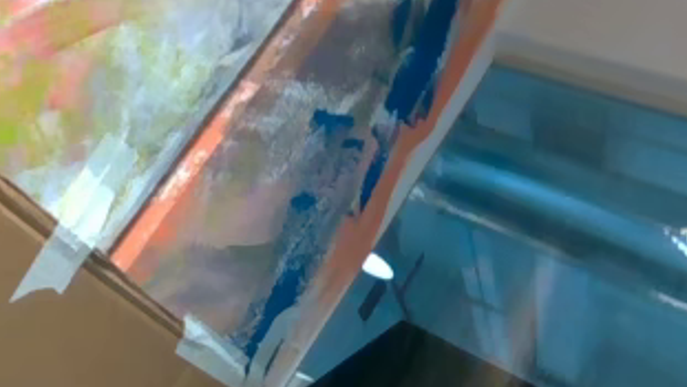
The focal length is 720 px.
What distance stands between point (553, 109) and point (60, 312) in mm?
807

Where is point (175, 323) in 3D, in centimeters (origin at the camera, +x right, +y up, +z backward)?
(-18.4, -14.3, -76.4)

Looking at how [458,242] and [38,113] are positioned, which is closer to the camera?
[38,113]

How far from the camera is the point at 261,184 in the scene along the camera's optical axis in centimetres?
81.0

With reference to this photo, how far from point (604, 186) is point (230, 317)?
572 mm

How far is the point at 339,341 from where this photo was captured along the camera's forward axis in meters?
1.061

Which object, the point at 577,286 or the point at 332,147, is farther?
the point at 577,286

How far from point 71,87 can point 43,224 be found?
0.381 ft

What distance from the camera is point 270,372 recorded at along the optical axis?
981 mm

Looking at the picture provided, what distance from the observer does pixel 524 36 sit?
1155 mm

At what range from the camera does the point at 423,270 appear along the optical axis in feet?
3.577

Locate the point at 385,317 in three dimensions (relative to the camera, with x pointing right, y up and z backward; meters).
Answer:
(0.059, -0.184, -1.067)

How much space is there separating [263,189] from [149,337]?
0.210 m

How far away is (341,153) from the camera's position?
36.68 inches

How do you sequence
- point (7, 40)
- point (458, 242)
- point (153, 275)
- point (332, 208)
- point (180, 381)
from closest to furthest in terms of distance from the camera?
point (7, 40) < point (153, 275) < point (180, 381) < point (332, 208) < point (458, 242)

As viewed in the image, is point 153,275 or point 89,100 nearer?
point 89,100

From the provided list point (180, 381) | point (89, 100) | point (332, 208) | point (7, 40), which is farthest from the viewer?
point (332, 208)

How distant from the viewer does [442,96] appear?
1.116 meters

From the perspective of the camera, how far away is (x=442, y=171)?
3.786 ft

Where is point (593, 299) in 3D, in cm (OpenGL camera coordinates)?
(33.6, -14.6, -101.7)

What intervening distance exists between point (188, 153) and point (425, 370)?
1.678 ft

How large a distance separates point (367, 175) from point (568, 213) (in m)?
0.298

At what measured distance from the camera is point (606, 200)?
106.5cm
